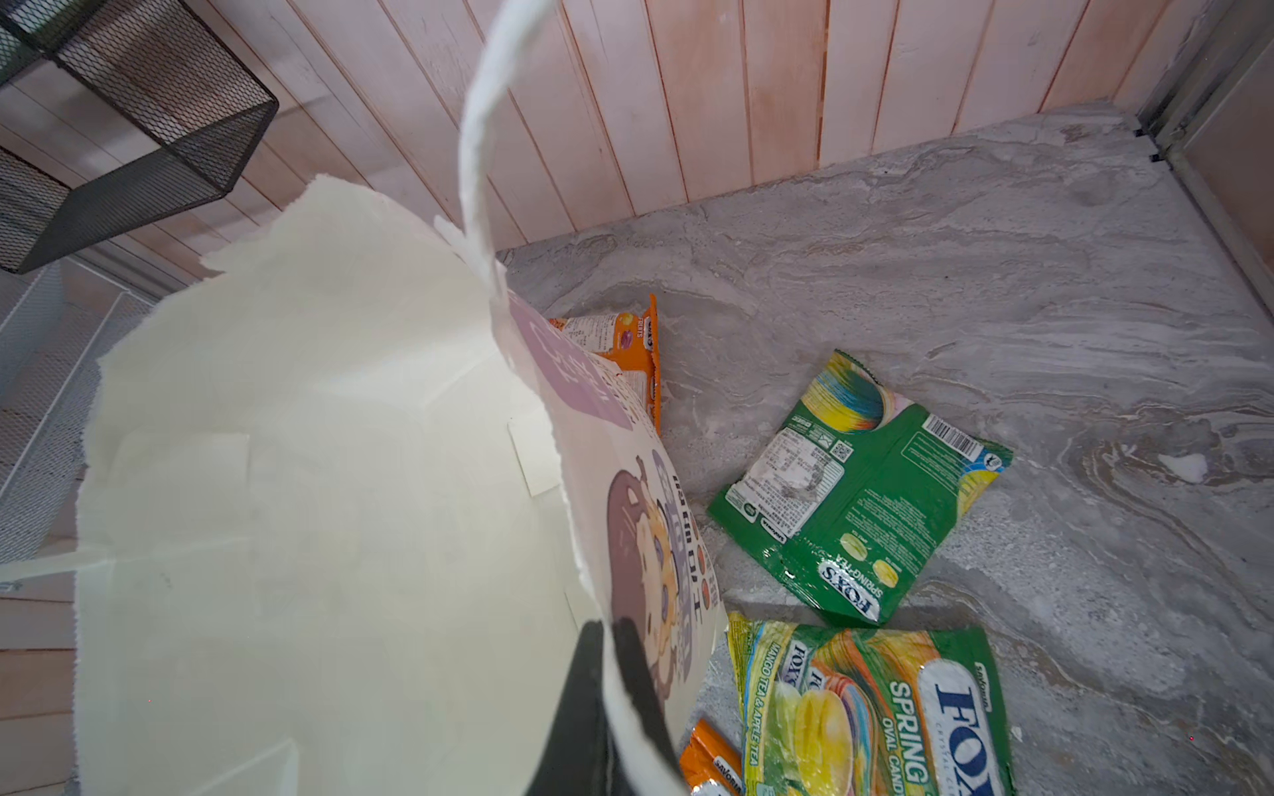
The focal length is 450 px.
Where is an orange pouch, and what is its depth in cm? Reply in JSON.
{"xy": [710, 761], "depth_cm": 30.1}
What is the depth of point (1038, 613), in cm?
28.5
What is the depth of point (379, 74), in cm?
43.0
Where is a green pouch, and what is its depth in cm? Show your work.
Position in the image: (864, 479)
Opposite edges: (783, 582), (921, 406)
Apparent span = √((921 − 783)² + (582 − 406)²) = 224 px
Actual span ≈ 15.9 cm
Depth = focal length × actual span ÷ apparent span = 450 × 15.9 ÷ 224 = 31.9 cm
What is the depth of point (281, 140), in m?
0.490
